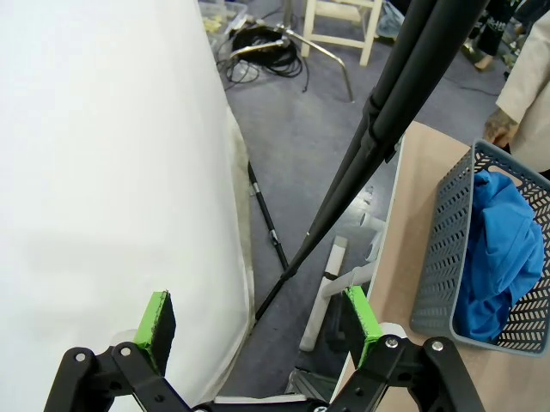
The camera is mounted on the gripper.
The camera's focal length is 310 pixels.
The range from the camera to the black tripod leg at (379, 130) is 0.24 meters.
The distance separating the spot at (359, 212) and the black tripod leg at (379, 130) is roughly 1.24 meters.
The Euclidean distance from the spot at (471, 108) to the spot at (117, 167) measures 2.11 meters.
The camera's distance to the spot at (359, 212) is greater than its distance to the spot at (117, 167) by 1.07 meters.
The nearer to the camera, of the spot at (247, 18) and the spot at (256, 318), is the spot at (256, 318).
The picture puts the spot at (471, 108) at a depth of 1.68 meters.
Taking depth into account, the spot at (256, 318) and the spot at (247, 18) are 1.74 meters apart.
